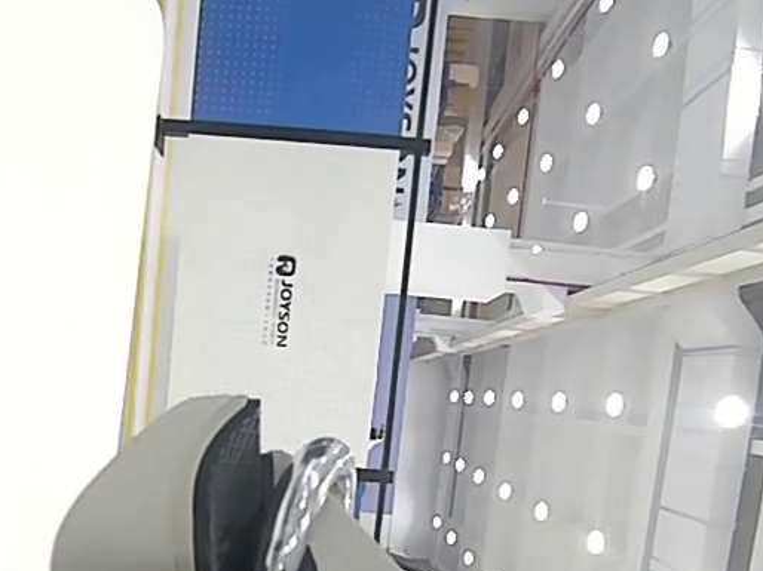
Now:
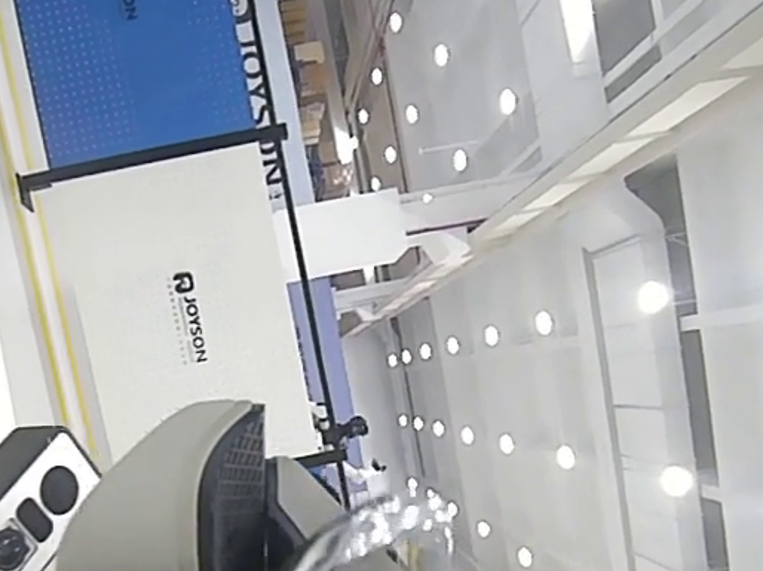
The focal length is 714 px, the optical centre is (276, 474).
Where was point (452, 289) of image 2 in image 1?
[533, 345]
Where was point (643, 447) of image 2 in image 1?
[676, 555]
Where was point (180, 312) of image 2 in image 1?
[274, 293]
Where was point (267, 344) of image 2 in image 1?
[347, 348]
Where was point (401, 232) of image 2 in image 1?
[502, 275]
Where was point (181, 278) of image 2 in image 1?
[285, 260]
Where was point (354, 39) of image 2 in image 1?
[511, 73]
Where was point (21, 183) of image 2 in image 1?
[160, 125]
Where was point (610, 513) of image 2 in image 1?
out of view
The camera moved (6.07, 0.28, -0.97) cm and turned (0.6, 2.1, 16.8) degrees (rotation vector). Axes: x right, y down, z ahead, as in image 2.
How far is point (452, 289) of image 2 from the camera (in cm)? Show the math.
Same point in image 1: (533, 345)
Lens distortion: small
Corrected for the turn = (533, 345) rotated by (-0.6, -2.1, -16.8) degrees = (457, 290)
Disparity in x = 457 − 452 = 5 px, too small to triangulate
Estimated depth ≈ 714.3 cm
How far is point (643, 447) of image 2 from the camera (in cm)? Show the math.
Same point in image 1: (676, 555)
Lens distortion: small
Corrected for the turn = (676, 555) rotated by (-0.6, -2.1, -16.8) degrees = (650, 448)
Disparity in x = 650 − 643 = 7 px, too small to triangulate
Estimated depth ≈ 541.6 cm
